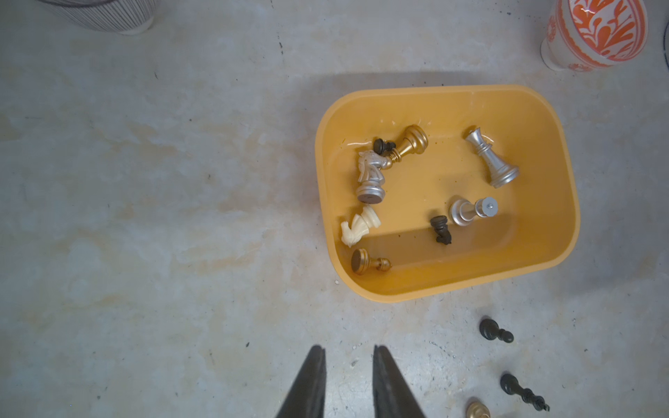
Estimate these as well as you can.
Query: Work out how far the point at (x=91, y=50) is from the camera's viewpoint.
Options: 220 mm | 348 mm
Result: 220 mm
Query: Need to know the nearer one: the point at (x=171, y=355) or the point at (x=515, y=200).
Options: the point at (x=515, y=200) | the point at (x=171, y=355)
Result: the point at (x=171, y=355)
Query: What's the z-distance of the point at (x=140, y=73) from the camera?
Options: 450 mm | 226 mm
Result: 226 mm
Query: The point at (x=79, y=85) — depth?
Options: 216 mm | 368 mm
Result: 216 mm
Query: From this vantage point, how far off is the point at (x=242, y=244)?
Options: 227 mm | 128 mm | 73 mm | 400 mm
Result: 227 mm
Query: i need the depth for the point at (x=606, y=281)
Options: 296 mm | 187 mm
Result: 296 mm
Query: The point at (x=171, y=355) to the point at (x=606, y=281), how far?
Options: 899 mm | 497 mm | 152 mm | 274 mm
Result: 497 mm
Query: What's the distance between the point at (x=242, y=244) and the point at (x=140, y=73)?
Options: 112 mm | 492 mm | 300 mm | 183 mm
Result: 183 mm
